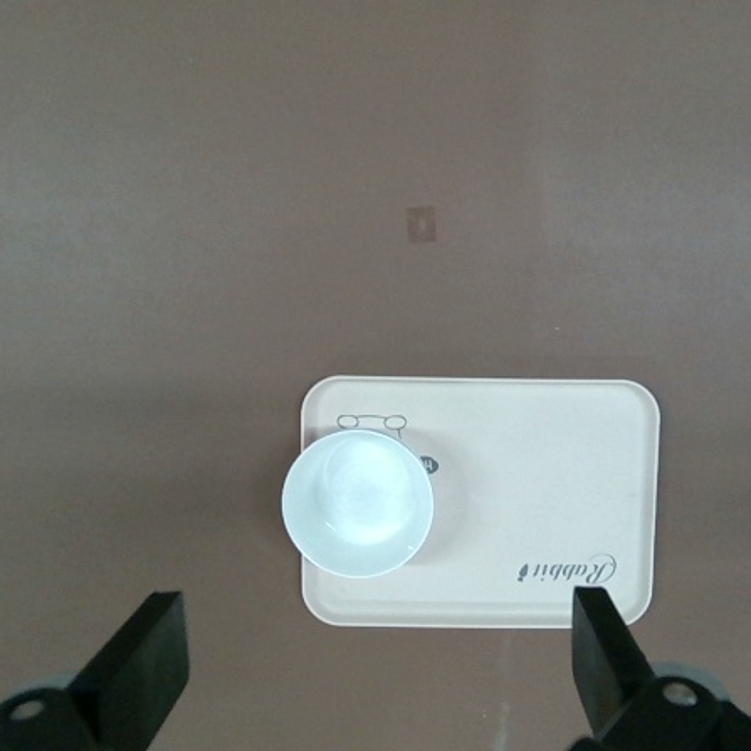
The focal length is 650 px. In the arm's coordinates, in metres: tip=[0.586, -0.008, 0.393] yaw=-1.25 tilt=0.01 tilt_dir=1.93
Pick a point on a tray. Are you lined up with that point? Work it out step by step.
Tray: at (555, 483)
Going straight down, the gripper lands at: (417, 386)
Gap right in the picture ≈ 0.118 m
Gap up in the picture ≈ -0.086 m
Picture right, in the arm's axes = (cos(yaw), sin(yaw)) = (cos(-1.25), sin(-1.25)) = (0.315, -0.949)
Picture up, in the arm's axes = (-sin(yaw), cos(yaw)) = (0.949, 0.315)
Move = gap right * picture right + gap up * picture up = 0.118 * (0.315, -0.949) + (-0.086) * (0.949, 0.315) = (-0.044, -0.139) m
New position = tip + move = (0.586, -0.008) + (-0.044, -0.139) = (0.542, -0.147) m
Distance to move = sqrt((-0.044)^2 + (-0.139)^2) = 0.146 m
Lined up (within 0.02 m)? 0.146 >= 0.02, so no
